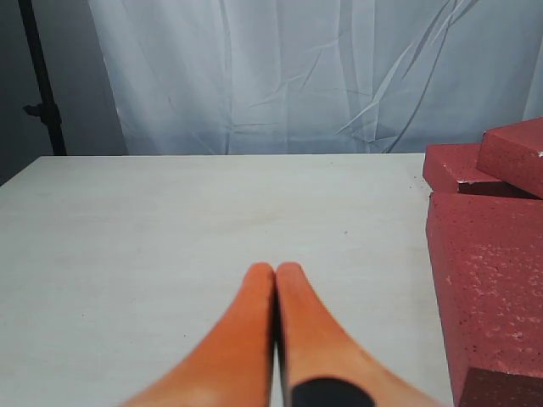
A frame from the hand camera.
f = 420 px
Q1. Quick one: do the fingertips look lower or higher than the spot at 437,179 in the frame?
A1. lower

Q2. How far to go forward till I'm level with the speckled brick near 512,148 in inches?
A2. 13.9in

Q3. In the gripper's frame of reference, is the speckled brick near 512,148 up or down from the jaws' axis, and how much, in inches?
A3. 2.2in down

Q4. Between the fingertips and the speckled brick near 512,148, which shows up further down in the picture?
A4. the fingertips

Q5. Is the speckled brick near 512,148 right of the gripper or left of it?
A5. right

